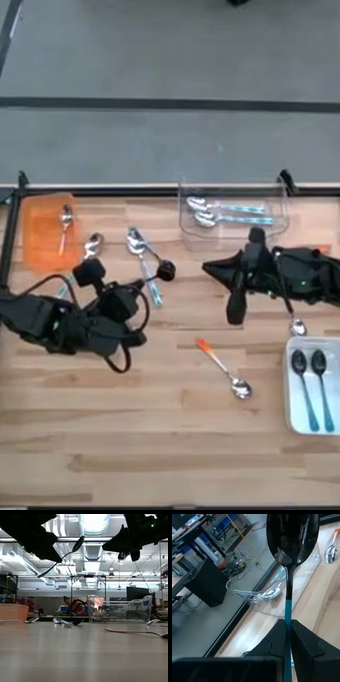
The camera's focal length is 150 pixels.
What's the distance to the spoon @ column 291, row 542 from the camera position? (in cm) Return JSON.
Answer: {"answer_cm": 10}
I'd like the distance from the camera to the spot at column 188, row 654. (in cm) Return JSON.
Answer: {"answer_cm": 214}
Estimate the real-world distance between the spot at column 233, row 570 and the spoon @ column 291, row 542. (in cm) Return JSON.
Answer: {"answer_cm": 311}
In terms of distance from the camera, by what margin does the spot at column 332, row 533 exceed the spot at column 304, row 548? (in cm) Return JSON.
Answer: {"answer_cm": 38}
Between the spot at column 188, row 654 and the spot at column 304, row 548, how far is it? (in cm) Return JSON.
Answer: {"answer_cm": 238}
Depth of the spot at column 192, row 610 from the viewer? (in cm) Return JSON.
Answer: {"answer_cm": 302}
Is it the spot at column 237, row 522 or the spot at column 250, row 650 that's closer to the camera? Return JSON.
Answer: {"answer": "spot at column 250, row 650"}
